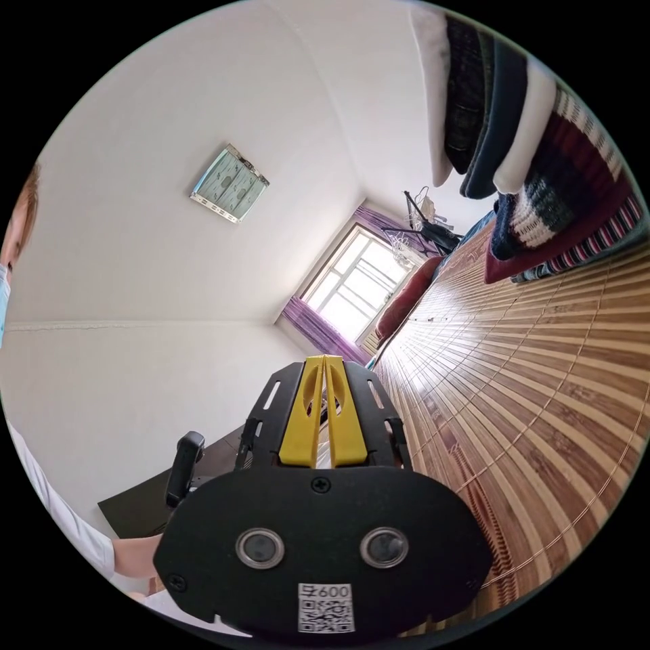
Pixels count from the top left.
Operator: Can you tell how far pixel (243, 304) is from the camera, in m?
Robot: 3.394 metres
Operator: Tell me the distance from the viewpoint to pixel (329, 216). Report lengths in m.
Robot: 3.377 metres
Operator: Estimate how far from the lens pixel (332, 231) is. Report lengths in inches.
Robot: 149.6 inches
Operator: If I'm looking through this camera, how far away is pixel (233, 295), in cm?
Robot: 304.0 centimetres
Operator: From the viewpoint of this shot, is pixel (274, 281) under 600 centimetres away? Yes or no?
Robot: Yes
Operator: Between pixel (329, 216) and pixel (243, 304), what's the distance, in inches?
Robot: 94.8 inches
